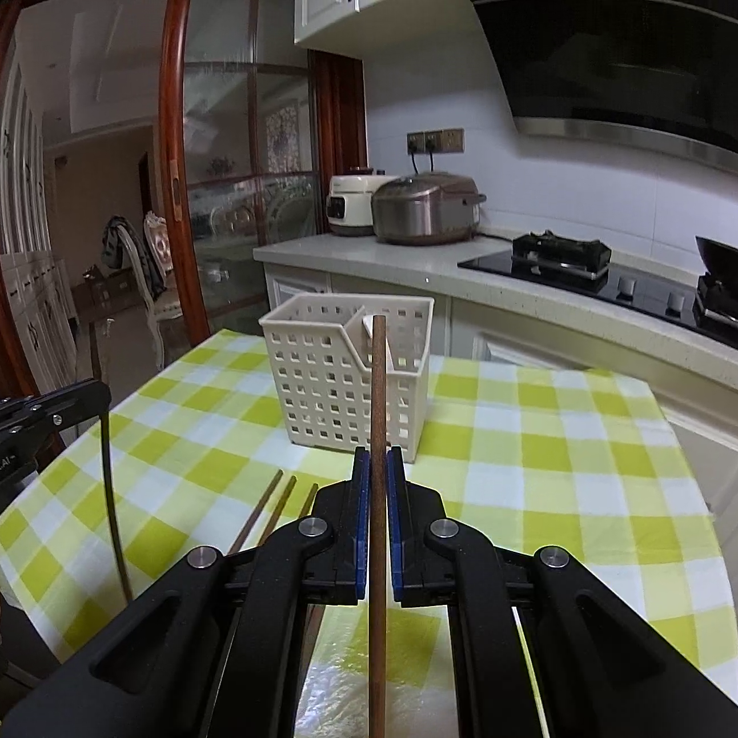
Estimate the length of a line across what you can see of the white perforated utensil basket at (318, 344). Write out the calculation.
Real span ≈ 16.0 cm
Edge pixels: (337, 448), (347, 294)
Span in the image = √((347 − 337)² + (448 − 294)²) = 154 px
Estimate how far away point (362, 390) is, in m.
0.317
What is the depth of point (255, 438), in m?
0.392
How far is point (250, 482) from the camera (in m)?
0.329
